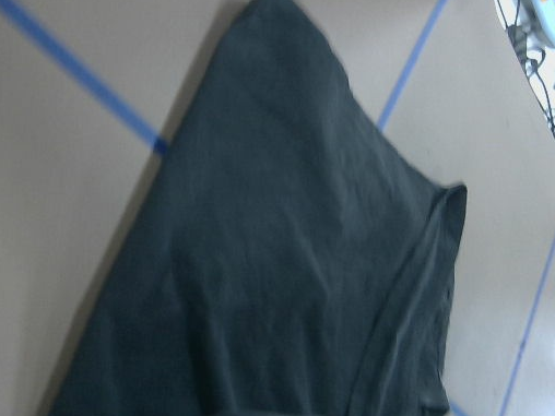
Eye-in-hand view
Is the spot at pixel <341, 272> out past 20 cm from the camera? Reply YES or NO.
YES.

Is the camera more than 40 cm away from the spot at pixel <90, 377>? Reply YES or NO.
NO.

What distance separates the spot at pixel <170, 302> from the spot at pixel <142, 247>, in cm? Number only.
4.0

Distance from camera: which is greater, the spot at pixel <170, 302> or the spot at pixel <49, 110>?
spot at pixel <170, 302>

